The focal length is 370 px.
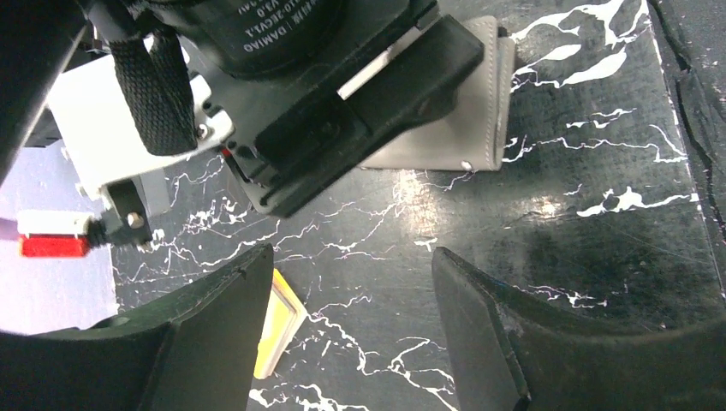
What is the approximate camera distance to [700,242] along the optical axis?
155 millimetres

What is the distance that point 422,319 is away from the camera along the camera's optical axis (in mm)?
240

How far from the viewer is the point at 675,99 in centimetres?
15.8

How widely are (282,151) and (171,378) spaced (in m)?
0.08

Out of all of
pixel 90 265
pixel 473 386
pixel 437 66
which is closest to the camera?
pixel 473 386

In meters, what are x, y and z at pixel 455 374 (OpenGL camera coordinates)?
(0.031, -0.052, -0.116)

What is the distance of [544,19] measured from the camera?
188mm

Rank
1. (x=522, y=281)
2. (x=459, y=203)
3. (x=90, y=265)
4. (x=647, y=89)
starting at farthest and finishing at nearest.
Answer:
(x=90, y=265), (x=459, y=203), (x=522, y=281), (x=647, y=89)

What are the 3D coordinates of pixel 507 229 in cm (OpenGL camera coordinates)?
(8.4, -1.1, -20.4)

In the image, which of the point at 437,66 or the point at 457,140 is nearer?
the point at 437,66

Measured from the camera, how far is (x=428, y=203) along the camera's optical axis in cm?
23.4

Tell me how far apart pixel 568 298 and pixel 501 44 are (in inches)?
5.33

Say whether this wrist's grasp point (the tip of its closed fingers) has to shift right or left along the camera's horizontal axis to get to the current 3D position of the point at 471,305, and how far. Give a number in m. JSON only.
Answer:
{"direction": "right", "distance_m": 0.033}

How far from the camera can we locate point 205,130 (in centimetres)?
13.2

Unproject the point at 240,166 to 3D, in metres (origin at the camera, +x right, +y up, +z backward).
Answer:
(-0.040, 0.015, -0.128)

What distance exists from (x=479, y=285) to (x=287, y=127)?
0.08 metres

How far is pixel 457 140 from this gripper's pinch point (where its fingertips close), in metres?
0.10

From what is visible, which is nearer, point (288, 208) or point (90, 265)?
point (288, 208)

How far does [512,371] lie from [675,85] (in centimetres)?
16.1

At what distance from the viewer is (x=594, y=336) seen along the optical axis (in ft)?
0.18

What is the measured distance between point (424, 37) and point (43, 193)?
2.114 feet

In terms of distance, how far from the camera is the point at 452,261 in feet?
0.40

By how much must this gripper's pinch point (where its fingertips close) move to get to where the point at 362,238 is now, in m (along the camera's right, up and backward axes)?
(0.007, -0.004, -0.119)

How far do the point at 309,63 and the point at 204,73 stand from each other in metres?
0.04

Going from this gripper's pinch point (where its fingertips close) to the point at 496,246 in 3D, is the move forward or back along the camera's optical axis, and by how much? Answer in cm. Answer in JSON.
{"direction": "forward", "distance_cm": 5.9}

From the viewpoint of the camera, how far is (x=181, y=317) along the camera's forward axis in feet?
0.25

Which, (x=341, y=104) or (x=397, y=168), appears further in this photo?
(x=397, y=168)
